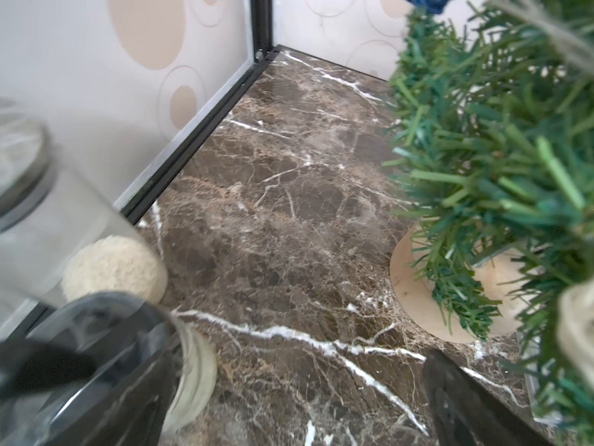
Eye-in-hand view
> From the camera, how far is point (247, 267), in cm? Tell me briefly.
The range from the camera to point (247, 267) is 24.1cm.
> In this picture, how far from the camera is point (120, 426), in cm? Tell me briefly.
The camera sees point (120, 426) at a depth of 6.7cm.
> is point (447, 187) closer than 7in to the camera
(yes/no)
Yes.
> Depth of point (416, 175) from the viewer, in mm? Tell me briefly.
In this image, the depth of point (416, 175) is roughly 100mm.
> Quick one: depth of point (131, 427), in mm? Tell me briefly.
Point (131, 427) is at a depth of 73mm.
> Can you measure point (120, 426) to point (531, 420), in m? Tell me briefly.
A string stretched from point (120, 426) to point (531, 420) would measure 0.290m.
